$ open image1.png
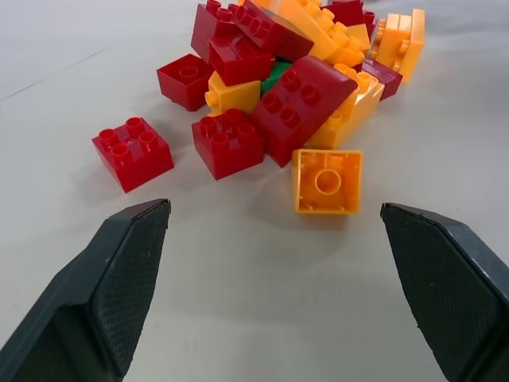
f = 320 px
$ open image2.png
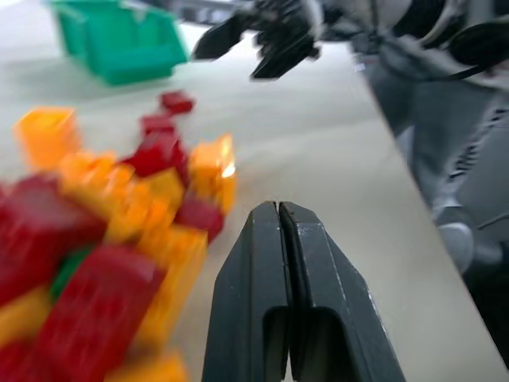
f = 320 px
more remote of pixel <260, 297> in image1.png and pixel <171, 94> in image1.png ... pixel <171, 94> in image1.png
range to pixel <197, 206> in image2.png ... 201mm
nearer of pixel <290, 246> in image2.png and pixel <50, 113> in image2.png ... pixel <290, 246> in image2.png
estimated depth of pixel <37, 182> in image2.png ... 167mm
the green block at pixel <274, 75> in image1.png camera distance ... 182mm
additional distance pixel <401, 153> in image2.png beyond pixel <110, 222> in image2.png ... 170mm
